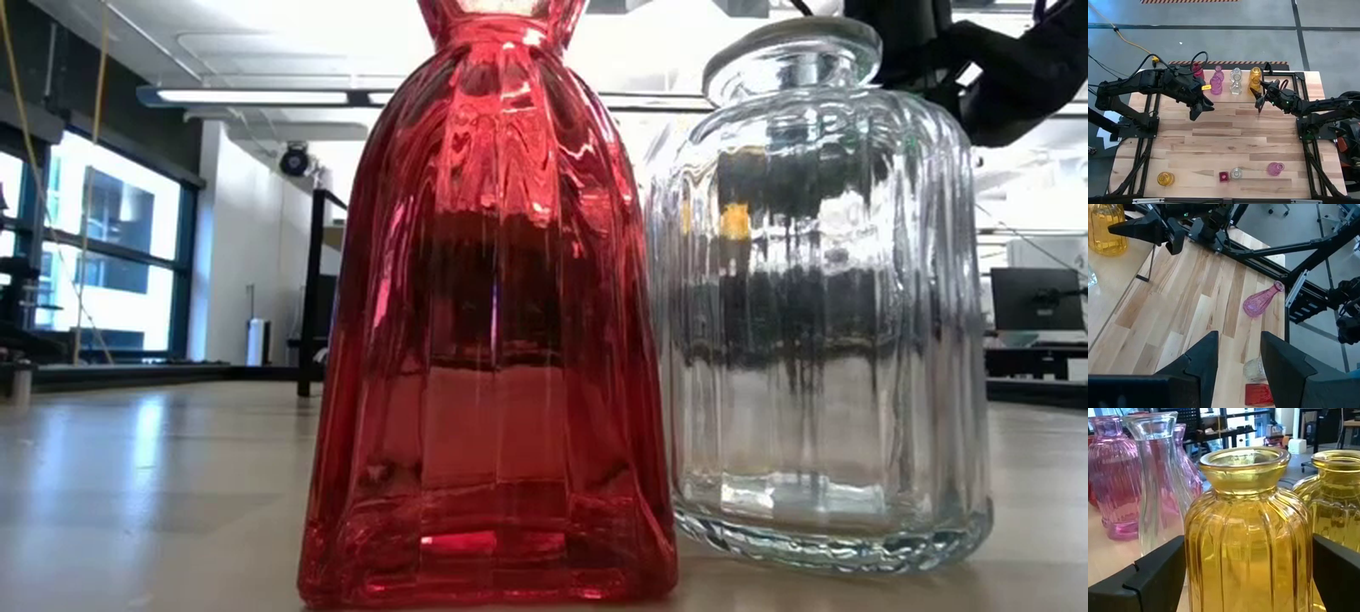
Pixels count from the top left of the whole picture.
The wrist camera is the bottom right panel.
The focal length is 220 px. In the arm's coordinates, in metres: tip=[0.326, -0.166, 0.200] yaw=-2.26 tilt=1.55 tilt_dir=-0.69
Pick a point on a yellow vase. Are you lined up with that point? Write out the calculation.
Yellow vase: at (1247, 547)
Where the gripper would land if it went straight down: (1248, 543)
Gap right in the picture ≈ -0.001 m
Gap up in the picture ≈ -0.027 m
Picture right, in the arm's axes = (cos(yaw), sin(yaw)) = (cos(-2.26), sin(-2.26)) = (-0.636, -0.772)
Picture up, in the arm's axes = (-sin(yaw), cos(yaw)) = (0.772, -0.636)
Move = gap right × picture right + gap up × picture up = -0.001 × (-0.636, -0.772) + (-0.027) × (0.772, -0.636) = (-0.020, 0.018) m
Target = tip + move = (0.326, -0.166) + (-0.020, 0.018) = (0.306, -0.148) m
Length of the move = √((-0.020)² + 0.018²) = 0.027 m
Lined up (within 0.02 m)? 0.027 ≥ 0.02, so no
